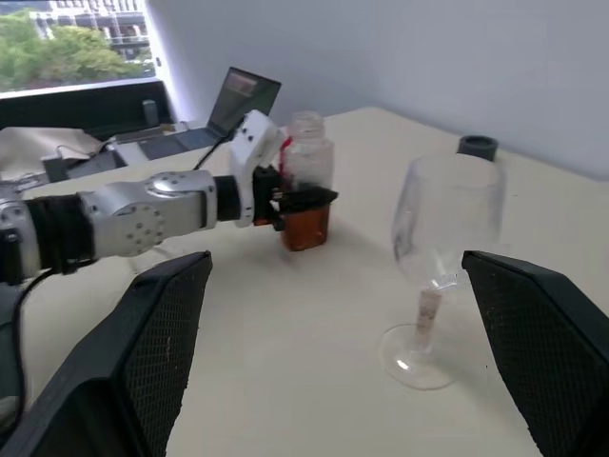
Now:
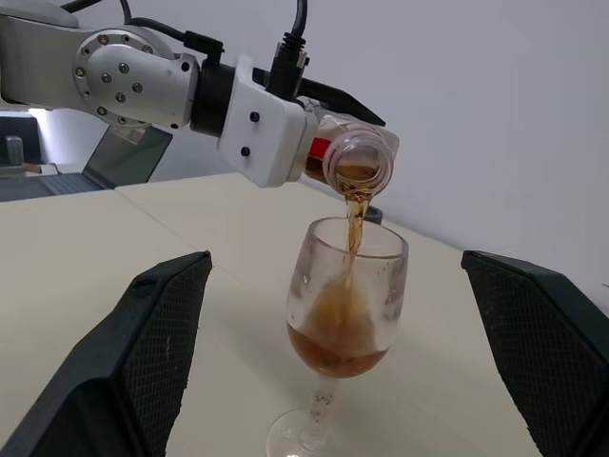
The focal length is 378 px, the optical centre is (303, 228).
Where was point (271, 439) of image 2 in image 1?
[383, 345]
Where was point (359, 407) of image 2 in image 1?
[461, 325]
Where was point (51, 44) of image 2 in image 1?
moved
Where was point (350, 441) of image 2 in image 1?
[452, 351]
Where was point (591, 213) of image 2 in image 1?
out of view
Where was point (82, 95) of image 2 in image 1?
moved
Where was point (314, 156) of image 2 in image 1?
moved
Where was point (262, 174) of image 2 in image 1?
moved
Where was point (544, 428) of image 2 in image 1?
on the gripper
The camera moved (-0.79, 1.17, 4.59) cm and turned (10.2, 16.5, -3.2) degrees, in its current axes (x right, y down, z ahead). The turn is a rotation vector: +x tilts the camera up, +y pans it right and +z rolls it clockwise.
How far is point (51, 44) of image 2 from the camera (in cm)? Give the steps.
Match in image 1: it moved, so can't triangulate
Depth by eye ≈ 19.9 cm
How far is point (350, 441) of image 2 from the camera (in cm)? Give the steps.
Match in image 1: (452, 351)
Lens distortion: small
Corrected for the turn = (452, 351) rotated by (-10.2, -16.5, 3.2) degrees = (334, 425)
Parallax in x = 334 − 350 = -16 px
Pixels from centre = 334 − 303 = 31 px
Depth = (focal length × move right − pixels from centre × move ahead) ÷ parallax = (378 × (-0.79) − 31 × 4.59) ÷ (-16) = (-298.62 − 142.29) ÷ (-16) = -440.91 ÷ (-16) = 27.6 cm
